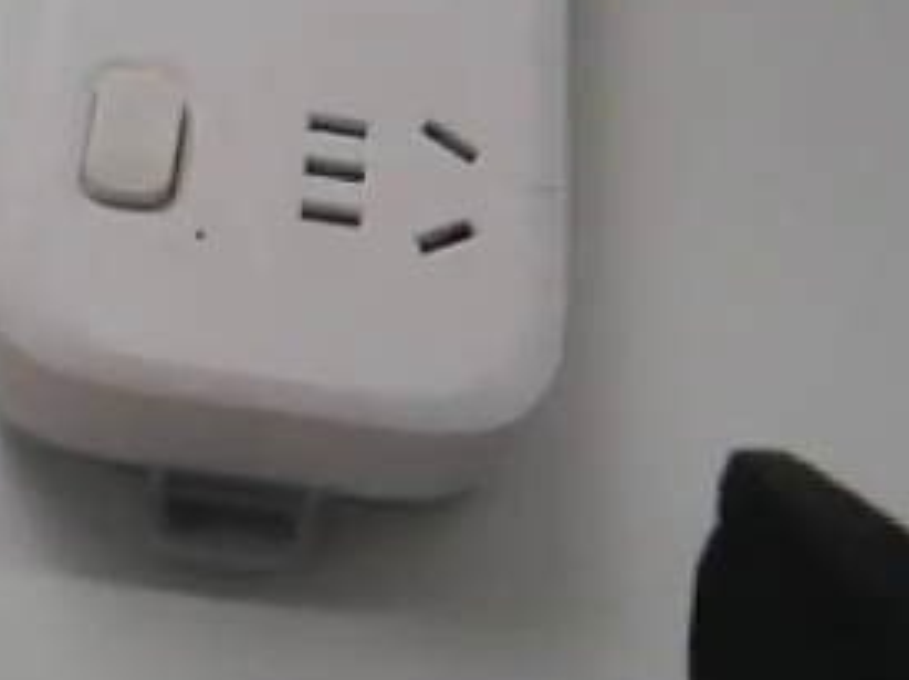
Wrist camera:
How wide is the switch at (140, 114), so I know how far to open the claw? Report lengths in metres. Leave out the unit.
0.011
